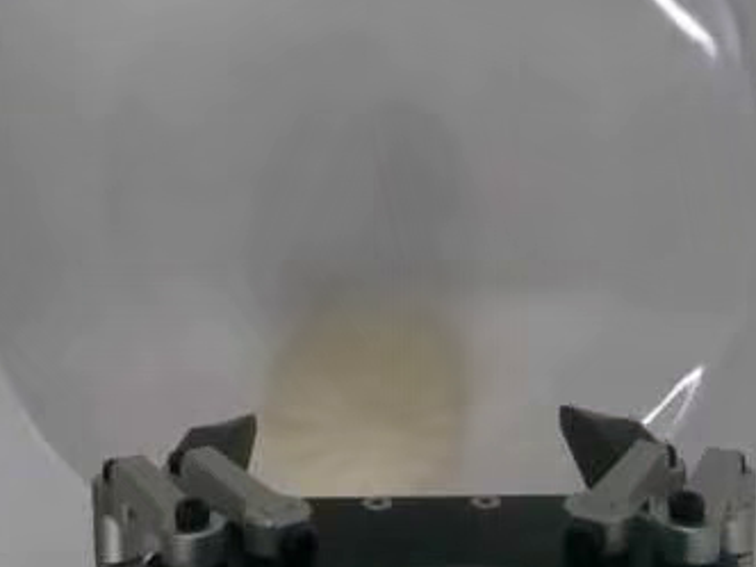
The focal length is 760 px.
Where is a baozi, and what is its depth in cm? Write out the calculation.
Location: (372, 381)
Opposite edges: (265, 398), (467, 398)
Size in the image = 467 - 265 = 202 px
Actual size ≈ 8.7 cm
Depth = focal length * actual size / size in the image = 760 * 8.7 / 202 = 32.7 cm
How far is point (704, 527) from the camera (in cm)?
14.7
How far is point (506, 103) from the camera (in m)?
0.32
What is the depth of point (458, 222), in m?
0.32
